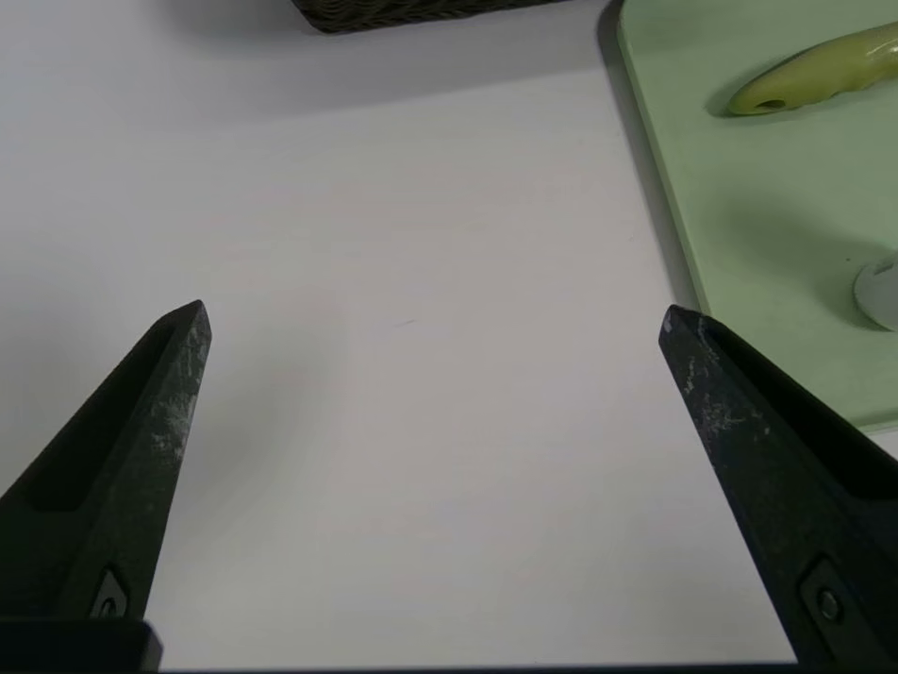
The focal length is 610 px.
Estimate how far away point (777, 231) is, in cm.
31.9
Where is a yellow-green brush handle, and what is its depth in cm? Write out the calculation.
Position in the image: (867, 58)
Opposite edges: (836, 39), (851, 90)
Apparent span = sqrt((851 - 836)^2 + (90 - 39)^2) = 53 px
Real span ≈ 2.7 cm
Distance from the camera = focal length * real span / apparent span = 610 * 2.7 / 53 = 31.1 cm
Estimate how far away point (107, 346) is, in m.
0.310
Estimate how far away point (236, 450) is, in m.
0.296
